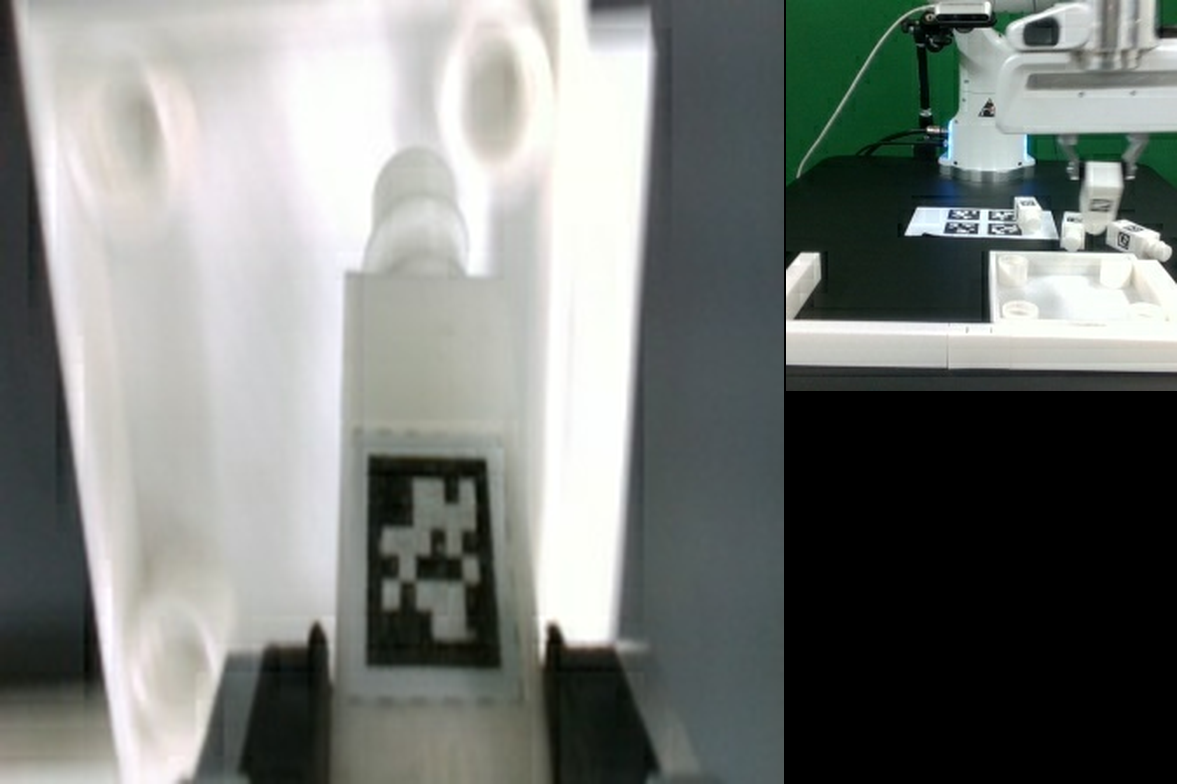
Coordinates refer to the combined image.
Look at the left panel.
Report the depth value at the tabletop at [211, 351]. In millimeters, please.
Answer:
207 millimeters.
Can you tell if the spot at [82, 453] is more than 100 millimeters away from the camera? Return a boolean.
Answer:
True
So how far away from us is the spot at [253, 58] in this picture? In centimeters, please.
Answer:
18.9 centimeters.
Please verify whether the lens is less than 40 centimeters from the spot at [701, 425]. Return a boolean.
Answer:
True
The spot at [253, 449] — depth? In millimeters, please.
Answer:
215 millimeters.
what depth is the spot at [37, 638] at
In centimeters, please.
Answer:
22.6 centimeters.
